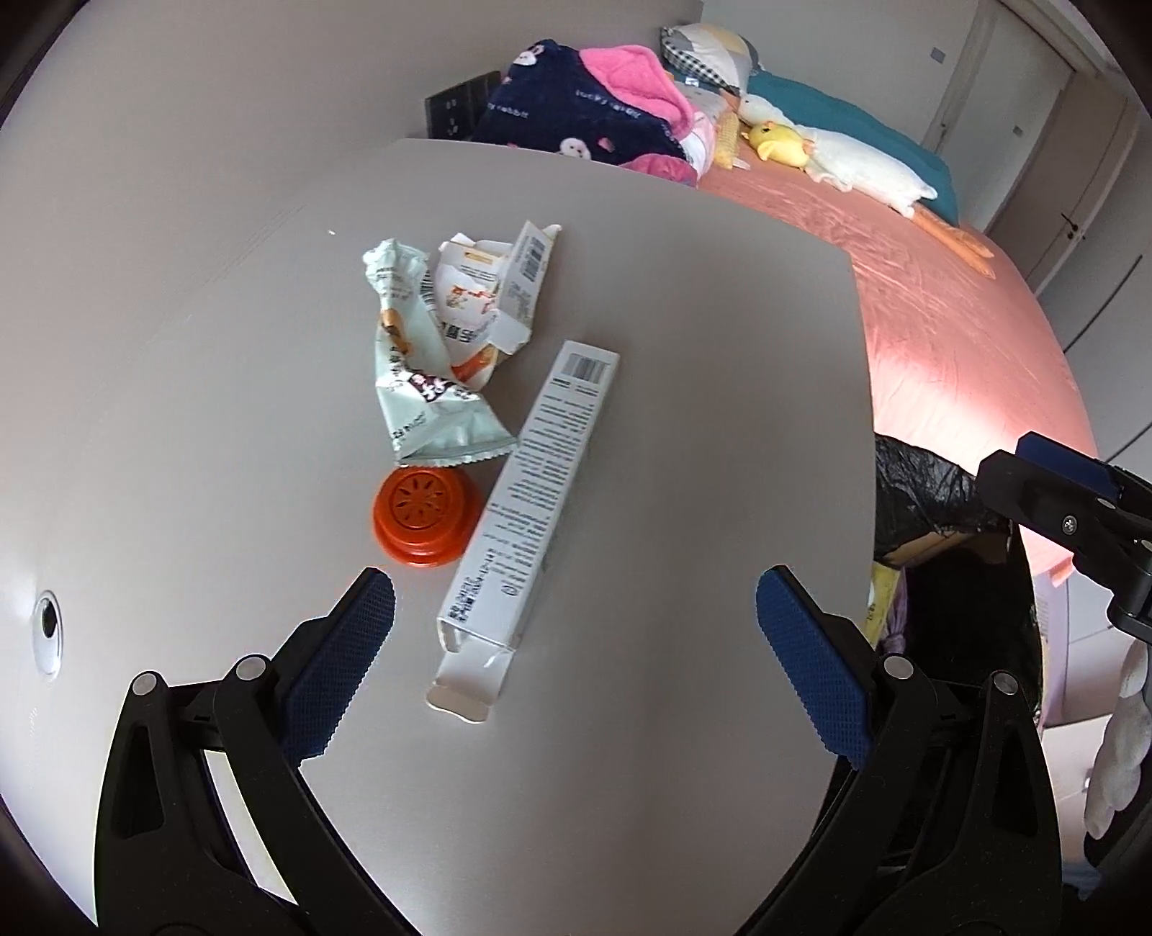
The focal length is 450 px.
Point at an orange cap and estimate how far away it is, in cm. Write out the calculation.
Pixel: (425, 511)
Endpoints: (427, 468), (427, 566)
Size in pixels = 566 - 468 = 98 px
True size ≈ 3.7 cm
Depth = focal length · true size / size in pixels = 450 · 3.7 / 98 = 17.0 cm
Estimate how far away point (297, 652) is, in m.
0.068
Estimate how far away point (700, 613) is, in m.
0.180
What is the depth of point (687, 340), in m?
0.252
